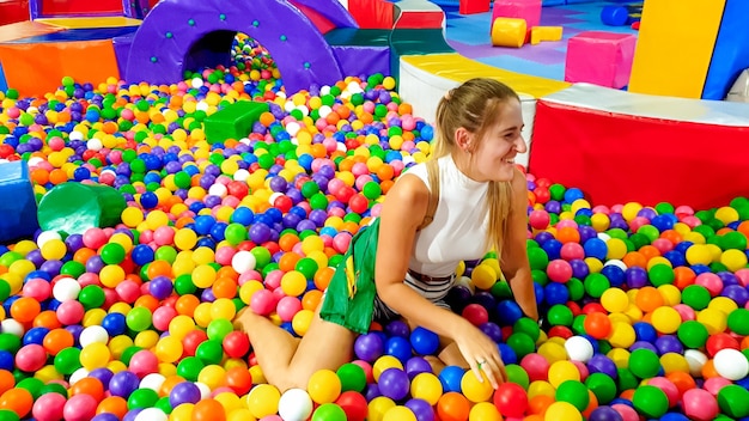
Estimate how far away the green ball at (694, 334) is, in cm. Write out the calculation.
Edges: (676, 334), (708, 334)
True size ≈ 7.3 cm
Size in pixels = 708 - 676 = 32 px
Focal length ≈ 620 px
Depth = focal length · true size / size in pixels = 620 · 7.3 / 32 = 141.4 cm
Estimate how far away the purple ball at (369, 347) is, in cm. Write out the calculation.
Edges: (353, 347), (384, 347)
True size ≈ 6.7 cm
Size in pixels = 384 - 353 = 31 px
Depth = focal length · true size / size in pixels = 620 · 6.7 / 31 = 134.0 cm
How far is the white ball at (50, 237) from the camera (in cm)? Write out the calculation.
Edges: (36, 244), (60, 234)
True size ≈ 7.6 cm
Size in pixels = √((60 - 36)² + (244 - 234)²) = 26 px
Depth = focal length · true size / size in pixels = 620 · 7.6 / 26 = 181.2 cm
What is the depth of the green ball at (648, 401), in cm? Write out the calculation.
Edges: (631, 401), (668, 401)
True size ≈ 7.2 cm
Size in pixels = 668 - 631 = 37 px
Depth = focal length · true size / size in pixels = 620 · 7.2 / 37 = 120.6 cm
